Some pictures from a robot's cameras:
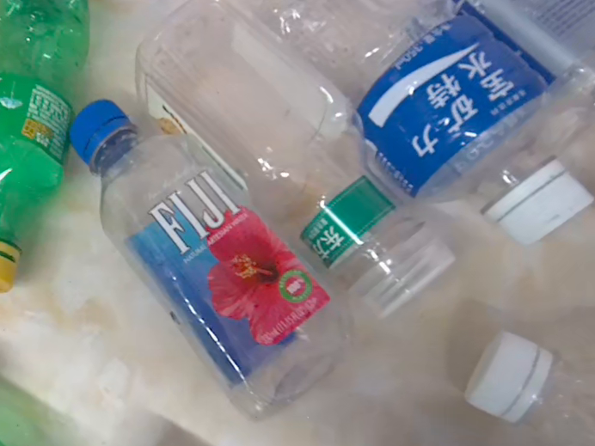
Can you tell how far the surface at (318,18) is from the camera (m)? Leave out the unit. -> 0.307
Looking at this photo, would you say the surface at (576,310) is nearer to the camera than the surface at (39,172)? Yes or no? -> No.
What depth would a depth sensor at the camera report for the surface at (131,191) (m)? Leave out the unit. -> 0.262
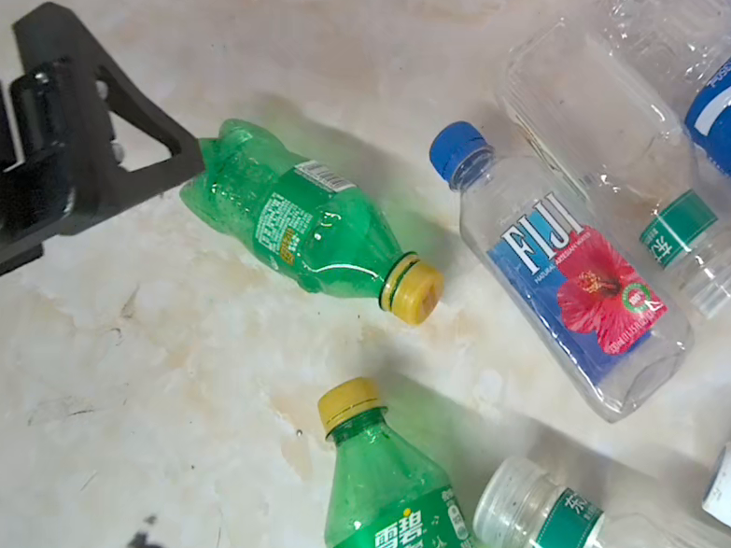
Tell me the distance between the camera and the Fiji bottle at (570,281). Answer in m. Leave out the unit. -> 0.279
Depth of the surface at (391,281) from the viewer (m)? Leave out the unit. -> 0.321
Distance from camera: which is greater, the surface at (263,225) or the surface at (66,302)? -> surface at (66,302)
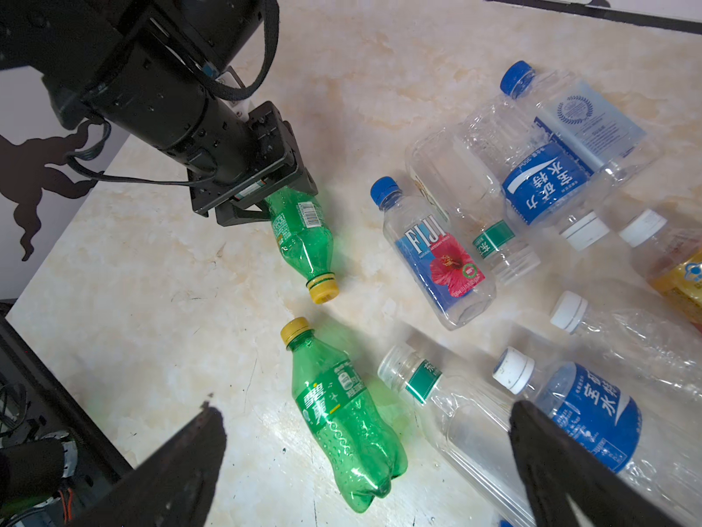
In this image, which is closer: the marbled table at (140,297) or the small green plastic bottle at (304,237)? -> small green plastic bottle
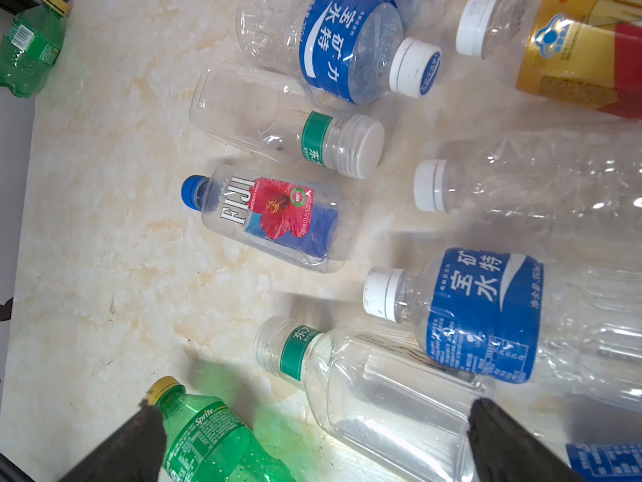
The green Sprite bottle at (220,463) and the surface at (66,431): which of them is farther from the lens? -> surface at (66,431)
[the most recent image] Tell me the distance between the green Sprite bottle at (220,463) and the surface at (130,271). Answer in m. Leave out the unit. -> 0.248
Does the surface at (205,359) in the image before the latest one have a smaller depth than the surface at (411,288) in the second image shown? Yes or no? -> No.
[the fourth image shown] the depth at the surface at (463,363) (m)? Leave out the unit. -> 0.162
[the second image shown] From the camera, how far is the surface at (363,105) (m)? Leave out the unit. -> 0.404
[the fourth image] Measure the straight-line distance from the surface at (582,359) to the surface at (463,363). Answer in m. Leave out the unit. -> 0.048
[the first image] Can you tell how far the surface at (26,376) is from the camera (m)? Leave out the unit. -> 0.265
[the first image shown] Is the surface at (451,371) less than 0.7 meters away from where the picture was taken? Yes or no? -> Yes.
